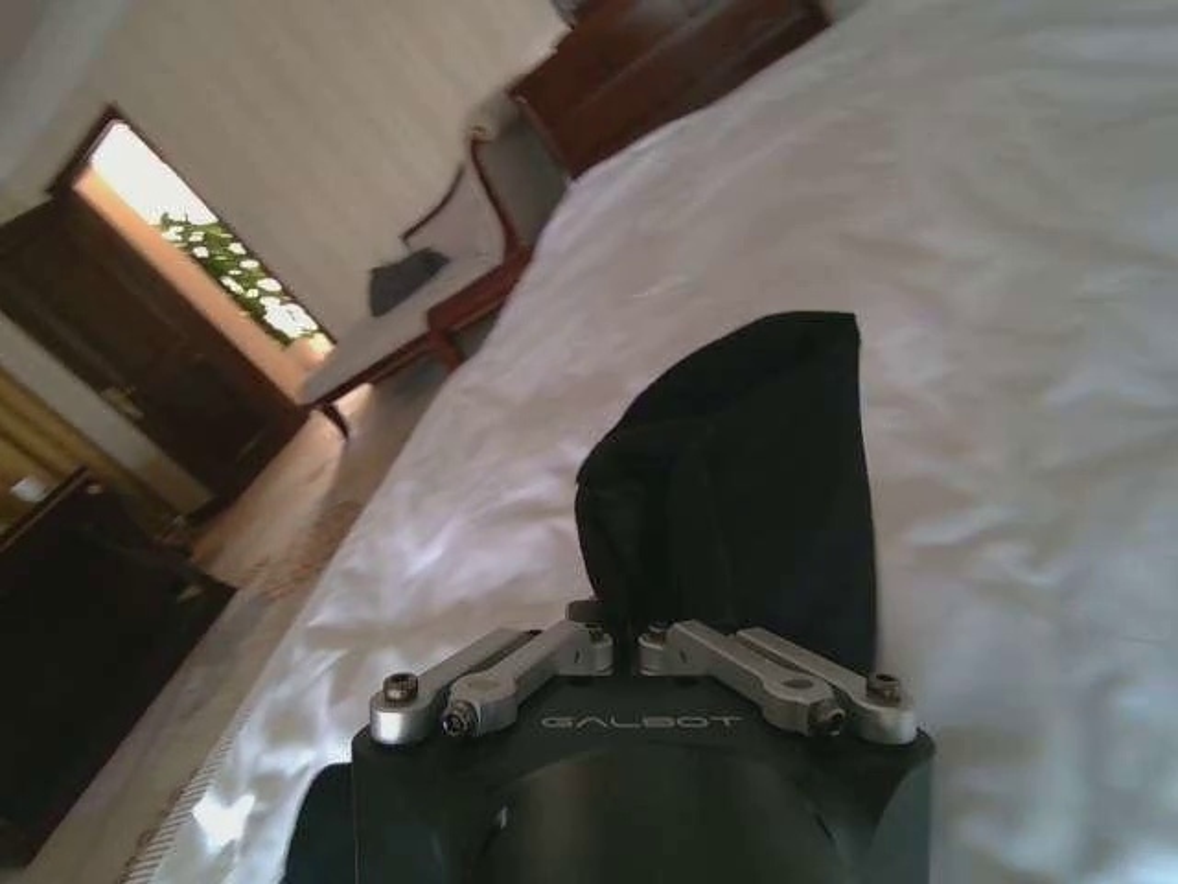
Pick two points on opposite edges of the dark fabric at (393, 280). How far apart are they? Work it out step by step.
Physical span ≈ 42.1 cm
Opposite edges: (370, 297), (435, 251)
Span in the image = √((435 - 370)² + (297 - 251)²) = 80 px
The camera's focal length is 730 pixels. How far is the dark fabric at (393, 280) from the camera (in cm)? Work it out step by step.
Distance = focal length · physical span / span in the image = 730 · 42.1 / 80 = 384.2 cm
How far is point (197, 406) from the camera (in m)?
4.588
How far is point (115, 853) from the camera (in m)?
2.039
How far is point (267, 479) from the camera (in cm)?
445.9
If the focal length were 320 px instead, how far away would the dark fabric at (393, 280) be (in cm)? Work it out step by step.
Distance = focal length · physical span / span in the image = 320 · 42.1 / 80 = 168.4 cm
